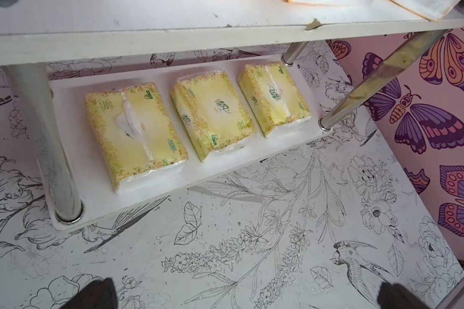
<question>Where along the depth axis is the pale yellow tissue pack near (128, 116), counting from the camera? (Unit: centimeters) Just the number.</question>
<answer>36.1</answer>
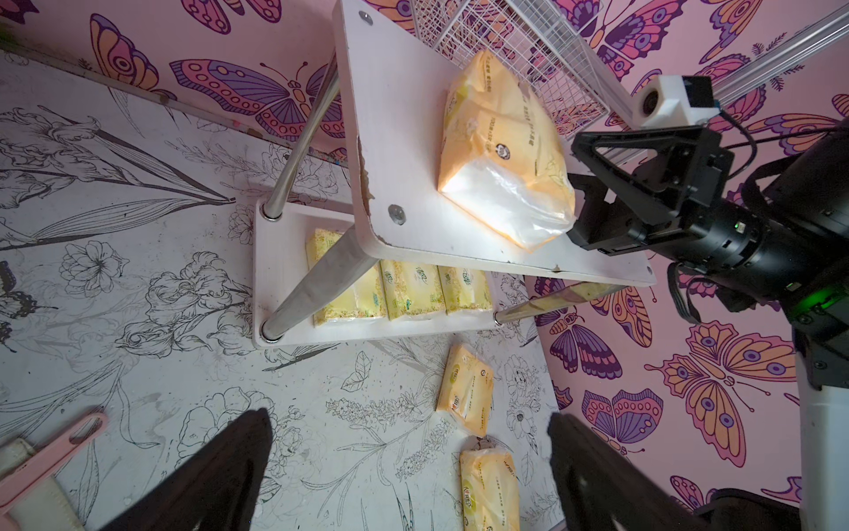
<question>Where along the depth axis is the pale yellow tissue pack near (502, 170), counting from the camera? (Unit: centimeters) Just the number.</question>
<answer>18.1</answer>
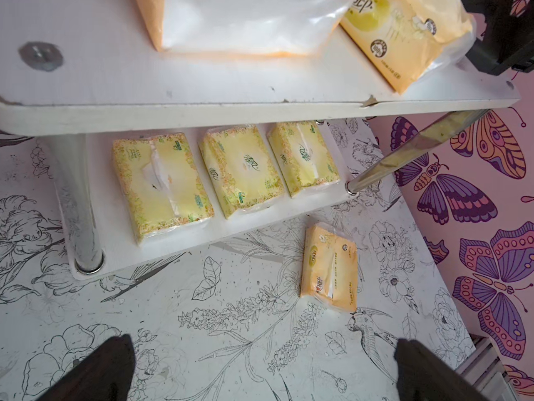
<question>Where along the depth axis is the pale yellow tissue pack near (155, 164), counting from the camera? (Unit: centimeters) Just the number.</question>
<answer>34.9</answer>
